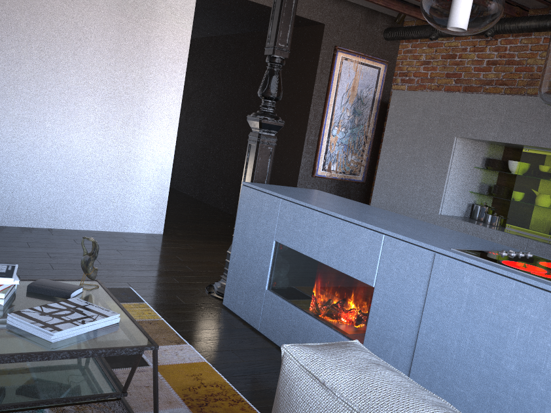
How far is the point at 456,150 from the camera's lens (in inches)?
207

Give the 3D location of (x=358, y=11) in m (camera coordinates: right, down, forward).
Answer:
(0.93, -2.18, 6.53)

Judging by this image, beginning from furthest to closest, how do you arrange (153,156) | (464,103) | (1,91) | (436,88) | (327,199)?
(436,88)
(153,156)
(464,103)
(1,91)
(327,199)

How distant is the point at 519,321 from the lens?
6.57 ft

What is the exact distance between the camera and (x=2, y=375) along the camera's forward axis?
2028 millimetres

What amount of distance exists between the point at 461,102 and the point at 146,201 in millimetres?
3091

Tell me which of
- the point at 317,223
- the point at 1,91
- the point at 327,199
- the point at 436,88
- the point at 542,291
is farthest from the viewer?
the point at 436,88

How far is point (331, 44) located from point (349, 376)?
553cm

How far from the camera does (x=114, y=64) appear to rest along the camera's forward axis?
5261 mm

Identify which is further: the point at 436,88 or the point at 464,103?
the point at 436,88

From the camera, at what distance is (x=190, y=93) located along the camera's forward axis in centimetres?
925

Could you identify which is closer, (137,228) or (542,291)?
(542,291)

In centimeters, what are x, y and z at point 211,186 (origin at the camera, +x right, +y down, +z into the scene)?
(-92, -28, 837)

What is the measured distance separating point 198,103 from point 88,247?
4.58m

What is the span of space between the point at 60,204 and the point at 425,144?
11.2 feet

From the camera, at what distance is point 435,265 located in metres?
2.34

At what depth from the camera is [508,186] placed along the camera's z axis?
18.1 feet

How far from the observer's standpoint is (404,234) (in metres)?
2.55

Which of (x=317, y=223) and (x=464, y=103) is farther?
(x=464, y=103)

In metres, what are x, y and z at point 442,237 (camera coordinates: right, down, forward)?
(0.78, 0.14, 2.68)

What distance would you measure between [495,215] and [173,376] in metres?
3.52

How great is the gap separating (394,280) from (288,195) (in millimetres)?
1027

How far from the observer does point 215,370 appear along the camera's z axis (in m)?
2.80
